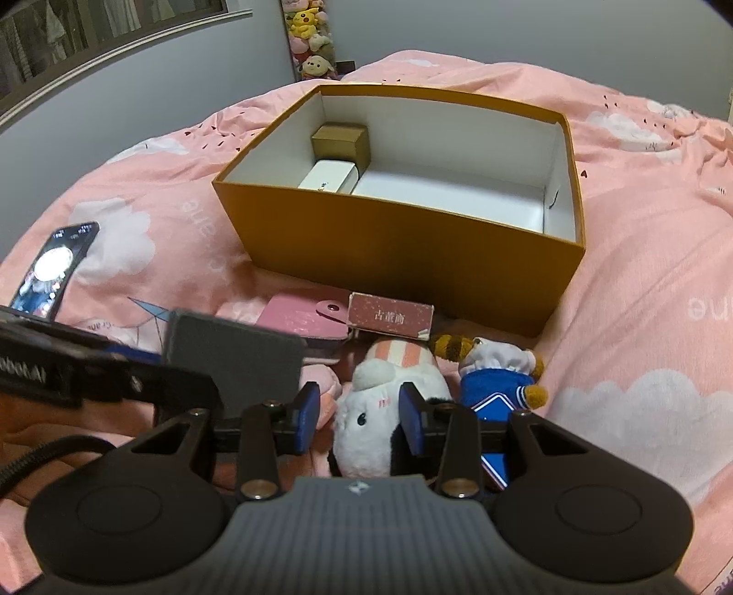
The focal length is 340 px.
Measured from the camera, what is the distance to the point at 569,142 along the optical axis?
0.816 feet

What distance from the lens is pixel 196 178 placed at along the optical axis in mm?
388

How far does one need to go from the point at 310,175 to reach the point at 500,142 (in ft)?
0.746

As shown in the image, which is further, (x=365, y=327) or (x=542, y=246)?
(x=365, y=327)

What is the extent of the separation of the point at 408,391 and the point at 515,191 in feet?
1.108

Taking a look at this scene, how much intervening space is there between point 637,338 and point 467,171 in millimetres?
308

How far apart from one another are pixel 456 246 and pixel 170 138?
606 millimetres

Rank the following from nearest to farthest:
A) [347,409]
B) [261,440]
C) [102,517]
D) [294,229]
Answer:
[102,517], [261,440], [347,409], [294,229]

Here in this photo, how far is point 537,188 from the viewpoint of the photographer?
0.363 m

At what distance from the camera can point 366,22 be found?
58.46 inches

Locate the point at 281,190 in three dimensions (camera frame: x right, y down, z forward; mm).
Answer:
(-60, -89, 240)

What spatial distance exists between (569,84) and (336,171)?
0.527 meters

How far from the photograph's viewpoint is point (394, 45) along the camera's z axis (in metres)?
1.562

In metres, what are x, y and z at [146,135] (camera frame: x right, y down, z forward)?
(-0.910, -0.739, 1.108)

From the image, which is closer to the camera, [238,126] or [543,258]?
[543,258]

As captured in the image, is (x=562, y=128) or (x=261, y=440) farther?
(x=562, y=128)

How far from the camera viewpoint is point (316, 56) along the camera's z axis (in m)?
1.625

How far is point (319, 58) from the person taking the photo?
1633 millimetres

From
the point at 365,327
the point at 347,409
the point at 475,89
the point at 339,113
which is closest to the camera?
the point at 347,409

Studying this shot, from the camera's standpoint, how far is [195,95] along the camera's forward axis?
1242mm

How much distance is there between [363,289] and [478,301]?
103 mm

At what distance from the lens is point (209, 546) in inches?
1.47

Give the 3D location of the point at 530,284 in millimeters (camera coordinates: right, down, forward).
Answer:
(118, -17, 220)
